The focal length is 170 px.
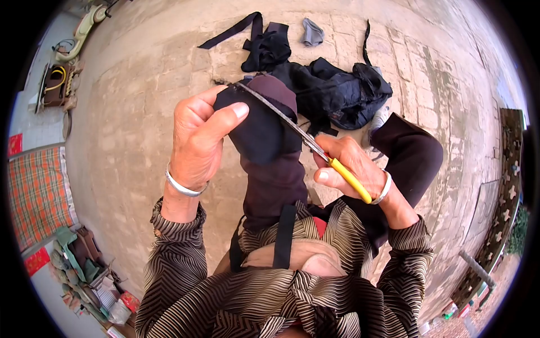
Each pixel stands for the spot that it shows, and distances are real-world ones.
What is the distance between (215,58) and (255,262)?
0.874 meters

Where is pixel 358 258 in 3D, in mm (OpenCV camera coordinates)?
(193, 194, 309)

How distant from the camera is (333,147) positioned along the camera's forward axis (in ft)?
0.692

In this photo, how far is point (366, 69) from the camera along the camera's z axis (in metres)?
0.583

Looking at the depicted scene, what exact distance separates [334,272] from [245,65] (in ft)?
2.701

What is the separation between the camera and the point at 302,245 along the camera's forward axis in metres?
0.318

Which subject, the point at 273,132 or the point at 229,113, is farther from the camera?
the point at 273,132

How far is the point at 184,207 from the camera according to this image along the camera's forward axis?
0.210m

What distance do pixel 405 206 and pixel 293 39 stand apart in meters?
0.821

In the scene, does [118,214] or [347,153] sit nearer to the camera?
[347,153]

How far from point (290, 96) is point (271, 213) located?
24.4 centimetres

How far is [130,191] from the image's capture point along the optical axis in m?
0.896

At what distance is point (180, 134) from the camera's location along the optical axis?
0.146 meters

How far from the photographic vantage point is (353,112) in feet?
2.121

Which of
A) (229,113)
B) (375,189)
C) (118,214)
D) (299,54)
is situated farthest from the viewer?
(118,214)

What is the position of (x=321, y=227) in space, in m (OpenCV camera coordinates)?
(0.104, 0.119, 0.337)

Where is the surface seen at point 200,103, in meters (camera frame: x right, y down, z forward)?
(-0.067, -0.063, 0.144)

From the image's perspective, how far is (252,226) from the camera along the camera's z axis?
40.3 centimetres

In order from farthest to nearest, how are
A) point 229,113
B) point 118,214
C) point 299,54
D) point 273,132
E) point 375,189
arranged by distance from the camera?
1. point 118,214
2. point 299,54
3. point 375,189
4. point 273,132
5. point 229,113

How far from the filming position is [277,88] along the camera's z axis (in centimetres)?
30.2

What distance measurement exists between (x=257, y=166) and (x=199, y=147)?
20.0cm

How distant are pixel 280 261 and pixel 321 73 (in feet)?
2.175

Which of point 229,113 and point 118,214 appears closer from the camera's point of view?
point 229,113
